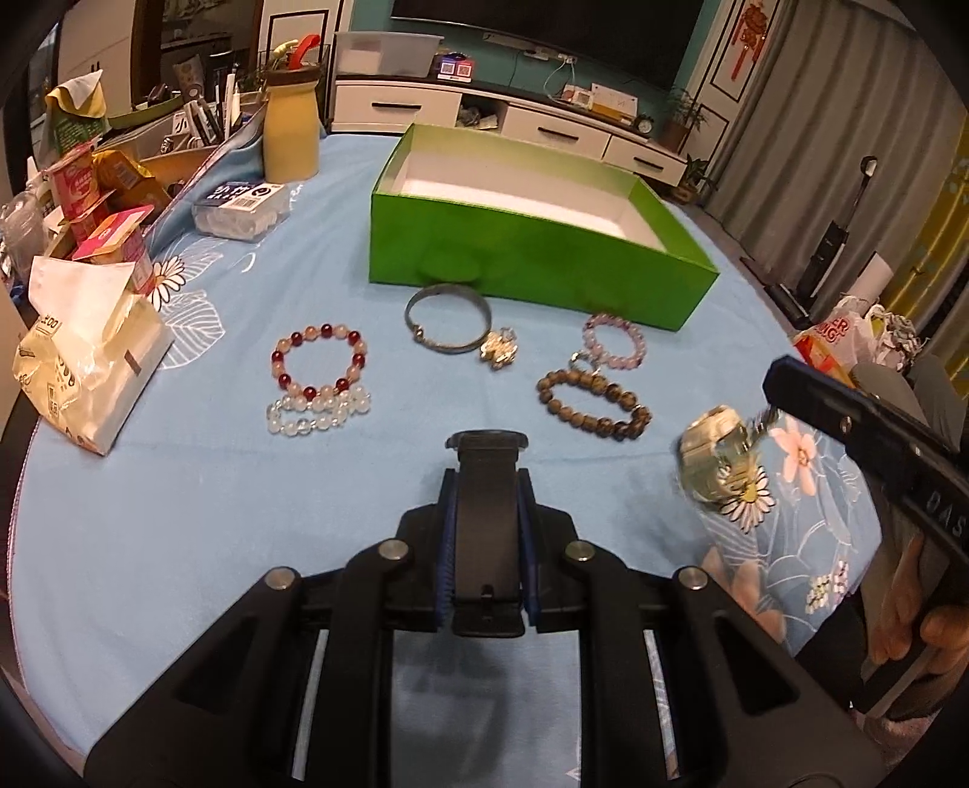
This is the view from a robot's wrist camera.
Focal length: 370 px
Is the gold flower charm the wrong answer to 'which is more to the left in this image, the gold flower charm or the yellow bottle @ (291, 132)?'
yes

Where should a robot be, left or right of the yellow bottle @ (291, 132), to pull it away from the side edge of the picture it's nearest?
right

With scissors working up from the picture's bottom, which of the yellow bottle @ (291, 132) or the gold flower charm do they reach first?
the gold flower charm

